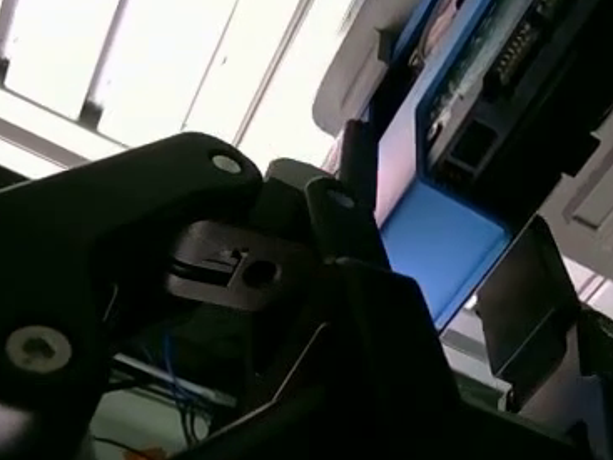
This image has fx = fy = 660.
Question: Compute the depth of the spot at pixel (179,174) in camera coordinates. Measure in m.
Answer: I'd say 0.102 meters.

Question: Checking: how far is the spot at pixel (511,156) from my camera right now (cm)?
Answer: The camera is 11.8 centimeters from the spot at pixel (511,156).

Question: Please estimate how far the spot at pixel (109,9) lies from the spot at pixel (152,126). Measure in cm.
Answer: Close to 4.9 centimeters.

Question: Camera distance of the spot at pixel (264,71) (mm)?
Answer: It's 275 millimeters away.

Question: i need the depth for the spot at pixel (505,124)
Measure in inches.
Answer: I'd say 4.5 inches.

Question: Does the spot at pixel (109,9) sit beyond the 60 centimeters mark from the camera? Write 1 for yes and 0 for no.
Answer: 0

